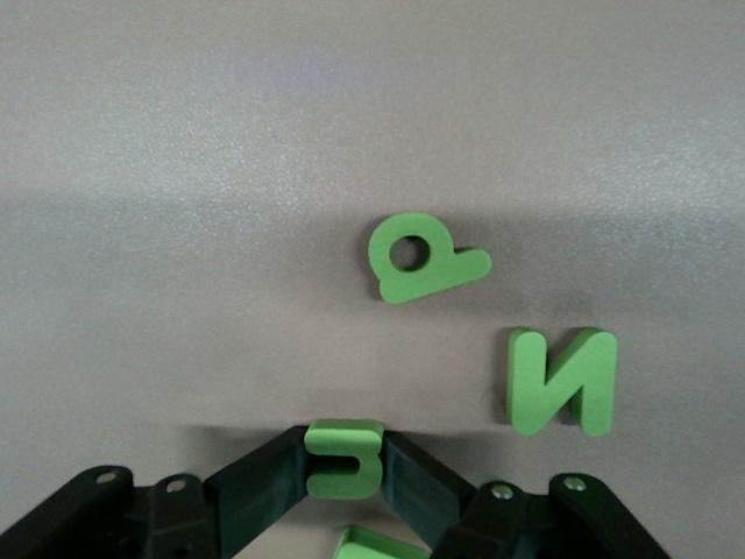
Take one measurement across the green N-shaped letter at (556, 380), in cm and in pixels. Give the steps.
Real span ≈ 3.1 cm
Opposite edges: (508, 380), (614, 382)
Apparent span = √((614 - 508)² + (382 - 380)²) = 106 px
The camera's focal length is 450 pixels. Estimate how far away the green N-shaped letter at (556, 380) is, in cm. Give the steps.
Distance from the camera = focal length × real span / apparent span = 450 × 3.1 / 106 = 13.2 cm
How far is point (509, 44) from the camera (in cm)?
12.5
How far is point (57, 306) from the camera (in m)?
0.141
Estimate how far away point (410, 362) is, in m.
0.140
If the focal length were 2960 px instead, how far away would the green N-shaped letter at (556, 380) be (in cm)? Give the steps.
Distance from the camera = focal length × real span / apparent span = 2960 × 3.1 / 106 = 86.6 cm
